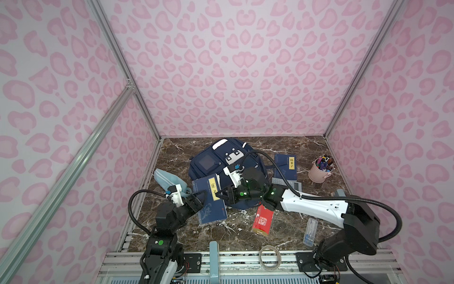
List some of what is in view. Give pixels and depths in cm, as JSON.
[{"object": "clear plastic pen case", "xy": [310, 234], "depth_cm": 80.7}, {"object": "clear tape roll", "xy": [280, 257], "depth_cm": 74.2}, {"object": "teal ruler stand post", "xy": [214, 246], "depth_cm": 74.0}]
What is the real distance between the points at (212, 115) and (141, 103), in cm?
41.7
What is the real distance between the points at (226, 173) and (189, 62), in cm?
60.8
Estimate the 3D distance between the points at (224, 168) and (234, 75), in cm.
53.7
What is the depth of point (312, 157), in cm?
111.7
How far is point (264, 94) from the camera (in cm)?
103.3
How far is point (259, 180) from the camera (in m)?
0.583
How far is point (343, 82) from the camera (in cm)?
97.3
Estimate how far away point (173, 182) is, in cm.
95.2
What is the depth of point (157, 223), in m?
0.580
